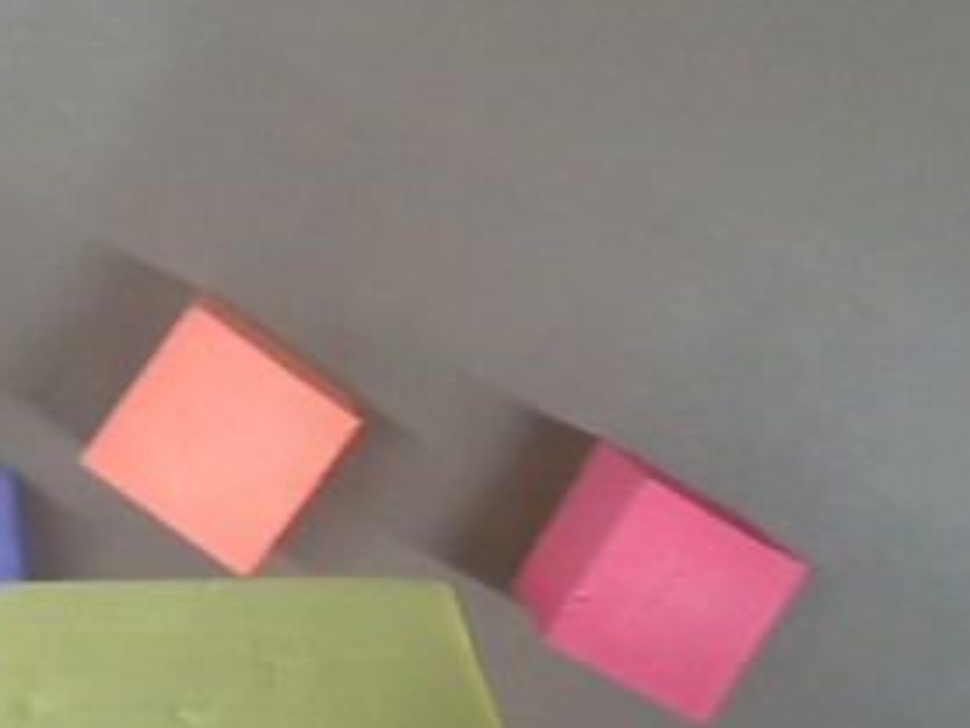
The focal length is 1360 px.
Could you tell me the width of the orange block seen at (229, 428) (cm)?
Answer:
6.4 cm
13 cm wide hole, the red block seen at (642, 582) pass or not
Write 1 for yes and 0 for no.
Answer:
1
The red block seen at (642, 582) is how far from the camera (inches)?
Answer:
16.7 in
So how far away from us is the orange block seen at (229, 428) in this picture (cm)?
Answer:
41.2 cm
